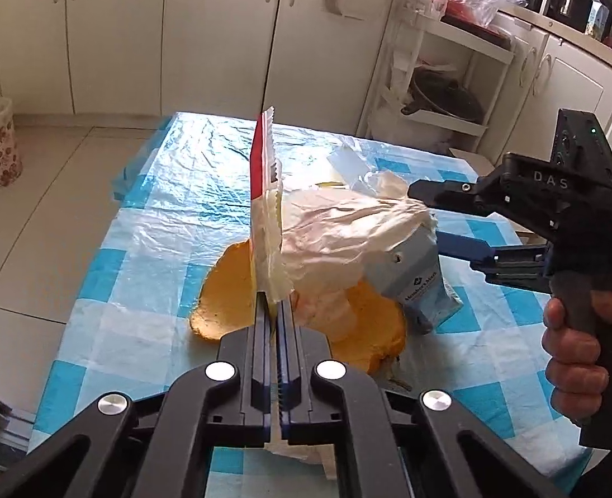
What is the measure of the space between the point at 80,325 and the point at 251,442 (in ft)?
0.683

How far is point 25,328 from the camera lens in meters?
0.561

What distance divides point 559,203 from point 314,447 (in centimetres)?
19.3

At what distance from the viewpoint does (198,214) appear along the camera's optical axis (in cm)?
32.4

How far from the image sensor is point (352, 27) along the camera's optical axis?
93.7 centimetres

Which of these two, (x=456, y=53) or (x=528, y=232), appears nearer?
(x=528, y=232)

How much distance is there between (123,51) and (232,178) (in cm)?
93.3

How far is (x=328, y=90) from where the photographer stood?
110.4cm

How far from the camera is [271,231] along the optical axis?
124 millimetres

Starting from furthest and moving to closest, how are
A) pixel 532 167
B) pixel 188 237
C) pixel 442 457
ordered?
pixel 188 237, pixel 532 167, pixel 442 457

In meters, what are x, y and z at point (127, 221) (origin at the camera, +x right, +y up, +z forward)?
(-0.167, 0.024, 0.292)

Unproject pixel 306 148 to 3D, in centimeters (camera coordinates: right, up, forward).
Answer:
(0.1, 13.6, 45.5)

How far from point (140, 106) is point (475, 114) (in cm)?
118.4

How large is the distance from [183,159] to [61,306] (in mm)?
535

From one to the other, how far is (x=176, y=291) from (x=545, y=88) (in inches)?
41.30

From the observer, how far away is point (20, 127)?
0.993 metres

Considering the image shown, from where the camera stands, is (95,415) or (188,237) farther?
(188,237)

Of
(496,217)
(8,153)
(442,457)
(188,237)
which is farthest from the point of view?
(8,153)

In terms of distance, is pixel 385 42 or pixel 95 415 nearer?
pixel 95 415

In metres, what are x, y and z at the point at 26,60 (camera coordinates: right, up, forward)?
(-1.009, 0.671, 0.802)

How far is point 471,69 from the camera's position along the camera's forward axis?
3.388ft

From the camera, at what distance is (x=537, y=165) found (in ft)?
0.482

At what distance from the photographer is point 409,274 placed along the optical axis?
19.2 centimetres
